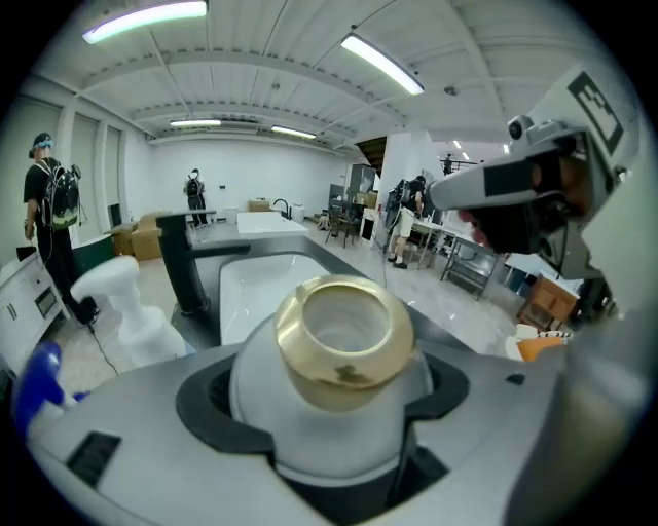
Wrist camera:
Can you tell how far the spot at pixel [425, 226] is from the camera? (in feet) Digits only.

8.1

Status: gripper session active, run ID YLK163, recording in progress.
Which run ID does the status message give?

YLK163

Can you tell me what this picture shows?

A fisheye view of a bright white workshop, with a gold-rimmed white object held in front and people wearing backpacks in the background.

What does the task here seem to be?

A gripper seems to be holding or handling a rounded white object with a gold rim.

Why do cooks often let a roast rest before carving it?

Resting helps the meat hold on to its juices when it is cut.

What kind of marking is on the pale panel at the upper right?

A black-and-white square marker

